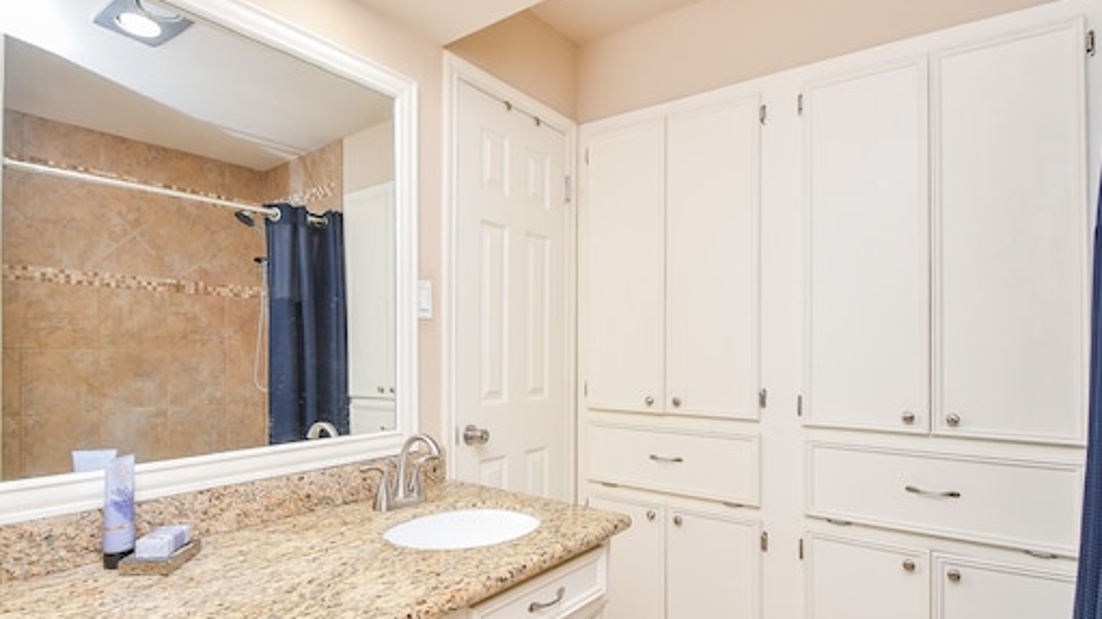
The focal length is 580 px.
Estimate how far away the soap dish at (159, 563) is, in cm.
105.4
